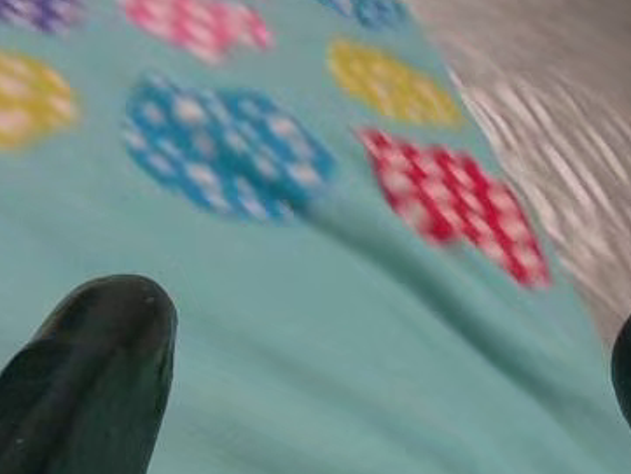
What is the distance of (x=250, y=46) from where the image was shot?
23.10 inches

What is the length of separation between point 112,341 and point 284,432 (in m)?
0.23

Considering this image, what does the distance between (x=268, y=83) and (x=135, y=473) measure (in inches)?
19.02

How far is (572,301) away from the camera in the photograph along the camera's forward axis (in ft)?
1.55

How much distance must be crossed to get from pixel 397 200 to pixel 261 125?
4.15 inches

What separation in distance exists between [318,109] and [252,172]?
12.6 centimetres

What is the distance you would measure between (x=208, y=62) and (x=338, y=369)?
292 mm

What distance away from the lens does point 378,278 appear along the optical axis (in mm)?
404

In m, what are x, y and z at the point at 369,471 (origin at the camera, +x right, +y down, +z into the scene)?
(0.023, 0.101, 0.297)

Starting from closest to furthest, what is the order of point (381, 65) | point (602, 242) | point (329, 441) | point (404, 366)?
1. point (329, 441)
2. point (404, 366)
3. point (602, 242)
4. point (381, 65)

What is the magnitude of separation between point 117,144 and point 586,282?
1.103 ft

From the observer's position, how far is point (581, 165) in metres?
0.67

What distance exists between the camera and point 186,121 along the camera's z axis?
1.515 feet

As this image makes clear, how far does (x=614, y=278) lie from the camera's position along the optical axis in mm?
522

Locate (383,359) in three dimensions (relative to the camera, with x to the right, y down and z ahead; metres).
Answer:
(0.035, 0.062, 0.355)

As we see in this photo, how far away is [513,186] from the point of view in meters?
0.59

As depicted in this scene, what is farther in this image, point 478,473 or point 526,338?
point 526,338

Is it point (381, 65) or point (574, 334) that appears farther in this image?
point (381, 65)

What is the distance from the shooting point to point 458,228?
48.4cm

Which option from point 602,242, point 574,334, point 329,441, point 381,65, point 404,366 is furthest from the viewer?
point 381,65

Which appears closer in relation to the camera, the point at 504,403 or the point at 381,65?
the point at 504,403

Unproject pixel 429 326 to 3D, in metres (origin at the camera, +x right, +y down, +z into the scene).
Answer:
(0.064, 0.049, 0.388)

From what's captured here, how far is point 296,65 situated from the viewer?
59.1 centimetres
